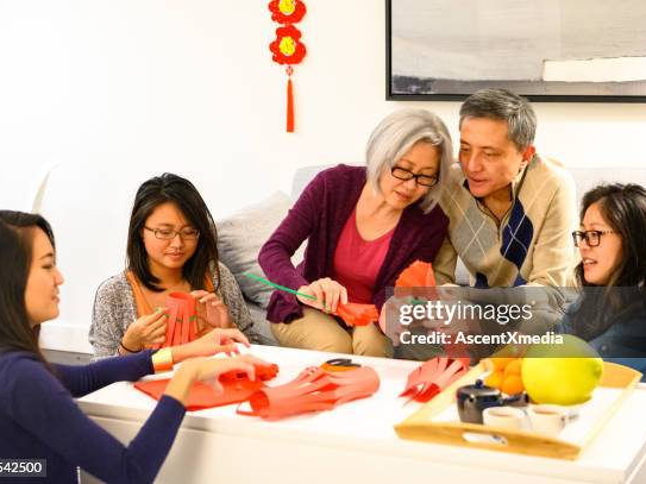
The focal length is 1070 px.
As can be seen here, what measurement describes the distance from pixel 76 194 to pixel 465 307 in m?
2.33

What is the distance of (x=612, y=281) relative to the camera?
2.52 meters

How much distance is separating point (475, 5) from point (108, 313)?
167 cm

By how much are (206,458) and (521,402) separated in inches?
23.0

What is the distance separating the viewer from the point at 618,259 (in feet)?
8.30

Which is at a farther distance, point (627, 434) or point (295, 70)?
point (295, 70)

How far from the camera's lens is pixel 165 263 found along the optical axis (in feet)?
9.30

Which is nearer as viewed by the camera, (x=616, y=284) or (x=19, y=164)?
(x=616, y=284)

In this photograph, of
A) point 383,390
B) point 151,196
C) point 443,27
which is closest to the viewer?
point 383,390

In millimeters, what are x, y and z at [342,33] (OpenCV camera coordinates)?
(69, -759, 3903)

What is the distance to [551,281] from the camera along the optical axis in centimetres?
273

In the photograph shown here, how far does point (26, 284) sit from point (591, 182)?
6.48 feet

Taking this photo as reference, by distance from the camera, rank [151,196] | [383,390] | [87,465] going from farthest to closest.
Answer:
[151,196], [383,390], [87,465]

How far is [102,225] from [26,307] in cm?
256

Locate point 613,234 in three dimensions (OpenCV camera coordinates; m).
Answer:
(0.69, -0.02, 2.54)

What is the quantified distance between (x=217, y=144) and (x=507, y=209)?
5.60ft

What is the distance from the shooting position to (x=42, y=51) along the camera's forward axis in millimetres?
4481

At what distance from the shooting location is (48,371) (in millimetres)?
1869

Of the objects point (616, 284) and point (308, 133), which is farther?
point (308, 133)

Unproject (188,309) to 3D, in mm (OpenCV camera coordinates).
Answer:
(-332, 167, 2642)

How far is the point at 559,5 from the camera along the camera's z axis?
350 centimetres

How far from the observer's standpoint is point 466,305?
2.67m

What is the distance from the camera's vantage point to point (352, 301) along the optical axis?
9.32ft
